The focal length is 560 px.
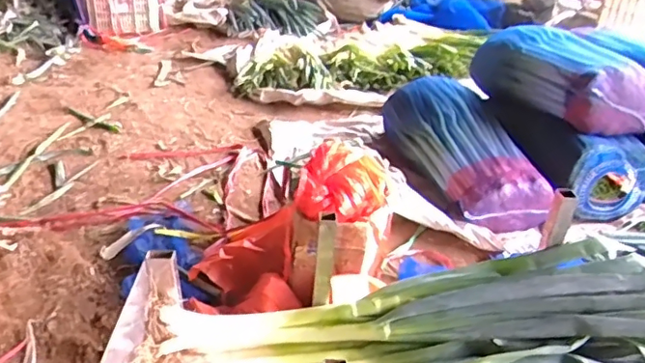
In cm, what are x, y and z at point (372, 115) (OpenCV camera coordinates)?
(19.1, -25.4, 213.7)

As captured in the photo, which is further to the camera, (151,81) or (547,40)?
(151,81)

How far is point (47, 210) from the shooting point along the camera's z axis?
1.461 meters

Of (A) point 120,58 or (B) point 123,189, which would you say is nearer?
(B) point 123,189

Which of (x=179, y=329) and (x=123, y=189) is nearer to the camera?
(x=179, y=329)

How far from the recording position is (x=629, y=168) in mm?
1661

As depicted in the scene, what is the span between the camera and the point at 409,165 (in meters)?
1.758

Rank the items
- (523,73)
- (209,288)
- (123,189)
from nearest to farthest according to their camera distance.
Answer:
(209,288)
(123,189)
(523,73)

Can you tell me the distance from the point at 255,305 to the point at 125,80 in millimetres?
1498

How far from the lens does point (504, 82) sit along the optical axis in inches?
73.68

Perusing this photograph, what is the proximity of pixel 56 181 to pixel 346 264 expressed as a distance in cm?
94.6

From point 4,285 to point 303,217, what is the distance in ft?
2.237

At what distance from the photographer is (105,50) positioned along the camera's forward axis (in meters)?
2.541

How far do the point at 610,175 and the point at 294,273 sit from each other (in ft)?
3.379

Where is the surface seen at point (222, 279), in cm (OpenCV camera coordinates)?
(-22.3, 21.9, 124.0)

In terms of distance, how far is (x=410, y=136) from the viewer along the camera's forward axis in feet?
5.679

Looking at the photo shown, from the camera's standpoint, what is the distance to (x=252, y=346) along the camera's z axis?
2.814 feet

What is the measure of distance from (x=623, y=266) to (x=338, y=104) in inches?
60.59

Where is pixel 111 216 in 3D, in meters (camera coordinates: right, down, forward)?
(-0.554, 0.093, 1.460)

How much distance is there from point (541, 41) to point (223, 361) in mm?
1491

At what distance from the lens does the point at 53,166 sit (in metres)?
1.671

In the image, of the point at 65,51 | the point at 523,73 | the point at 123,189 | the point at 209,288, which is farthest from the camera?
the point at 65,51

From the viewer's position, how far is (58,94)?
212.1 centimetres
